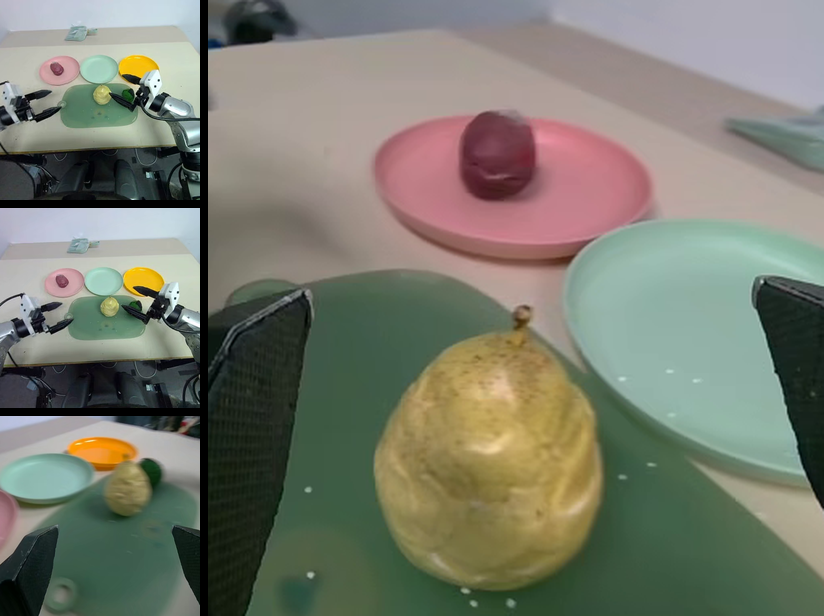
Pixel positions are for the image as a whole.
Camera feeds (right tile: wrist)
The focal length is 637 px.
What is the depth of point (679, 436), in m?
0.257
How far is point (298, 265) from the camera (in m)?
0.365
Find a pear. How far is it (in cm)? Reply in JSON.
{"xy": [485, 456], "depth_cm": 17.8}
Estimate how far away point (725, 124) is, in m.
0.585
